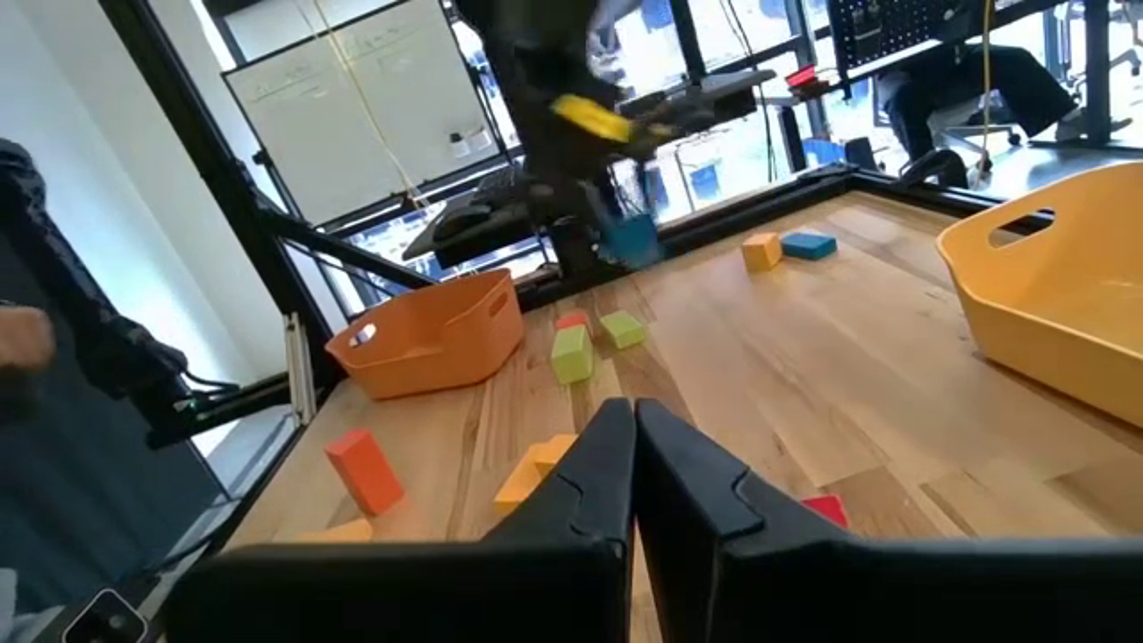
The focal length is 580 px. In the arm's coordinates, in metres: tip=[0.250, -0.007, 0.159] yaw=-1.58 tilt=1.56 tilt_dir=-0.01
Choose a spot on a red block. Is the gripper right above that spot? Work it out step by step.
Red block: at (354, 454)
Where the gripper would land: below the picture
Error right in the picture ≈ -0.236 m
Error up in the picture ≈ 0.274 m
Picture right, in the arm's axes = (cos(yaw), sin(yaw)) = (cos(-1.58), sin(-1.58)) = (-0.009, -1.000)
Picture up, in the arm's axes = (-sin(yaw), cos(yaw)) = (1.000, -0.009)
Move = error right · picture right + error up · picture up = -0.236 · (-0.009, -1.000) + 0.274 · (1.000, -0.009) = (0.276, 0.234) m
New position = tip + move = (0.250, -0.007) + (0.276, 0.234) = (0.526, 0.227) m
Length of the move = √(0.276² + 0.234²) = 0.362 m
Lined up (within 0.02 m)? 0.362 ≥ 0.02, so no
